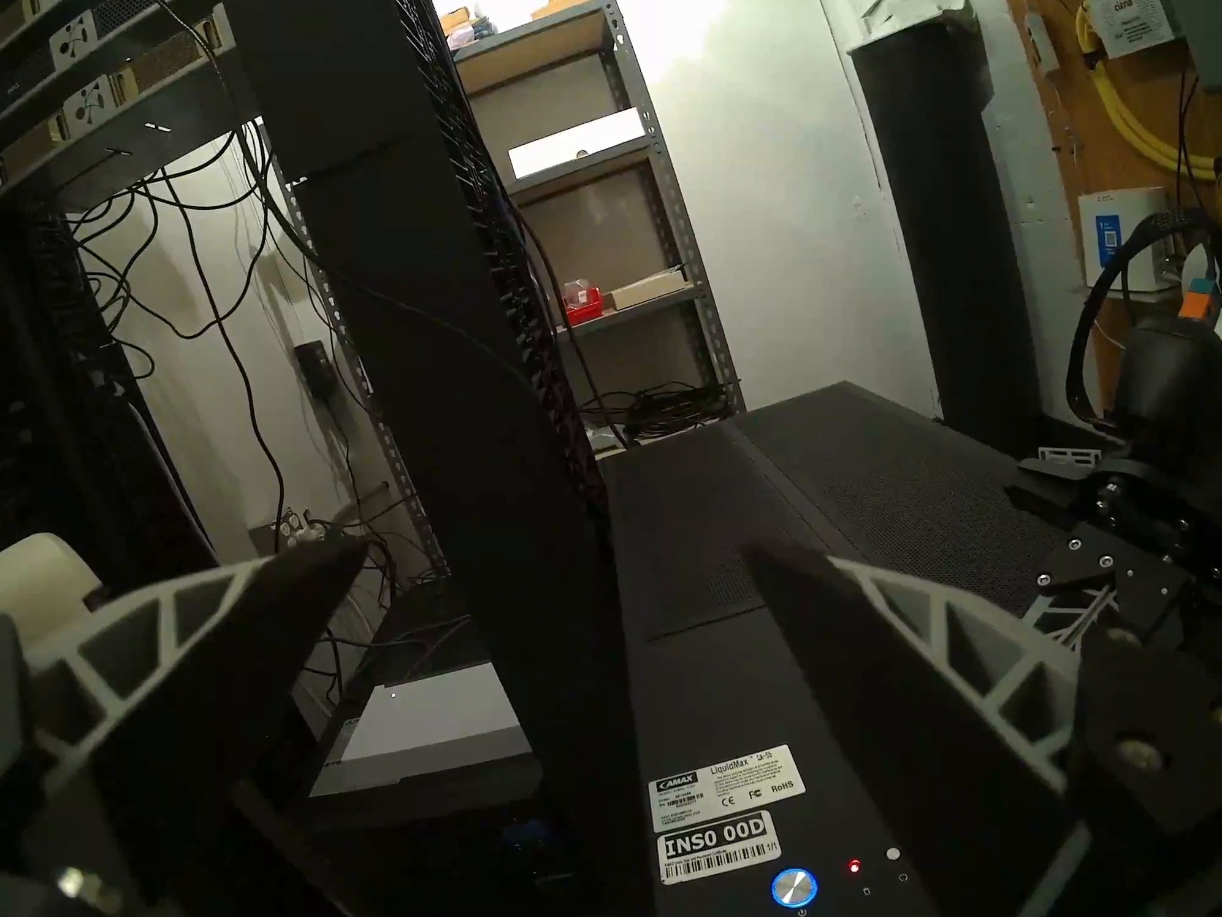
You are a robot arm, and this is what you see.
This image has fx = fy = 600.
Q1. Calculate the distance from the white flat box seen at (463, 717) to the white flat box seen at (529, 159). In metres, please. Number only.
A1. 1.233

